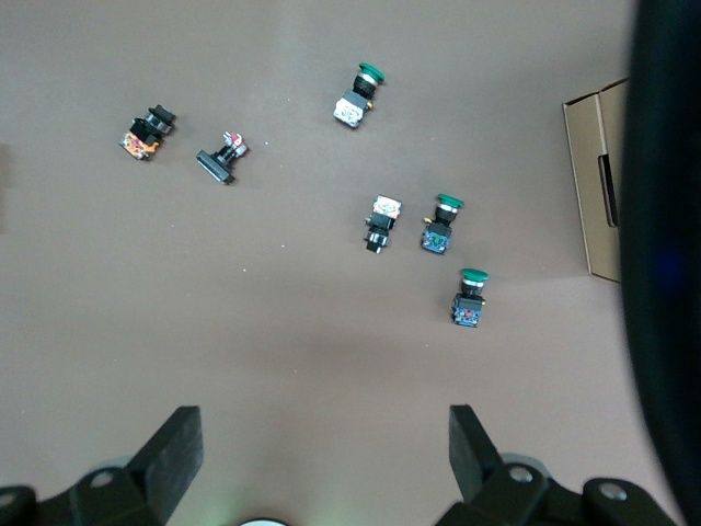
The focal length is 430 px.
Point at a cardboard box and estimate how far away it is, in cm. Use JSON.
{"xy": [595, 114], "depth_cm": 50.8}
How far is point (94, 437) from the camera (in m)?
0.67
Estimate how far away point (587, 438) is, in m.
0.65
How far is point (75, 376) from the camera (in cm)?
65.7
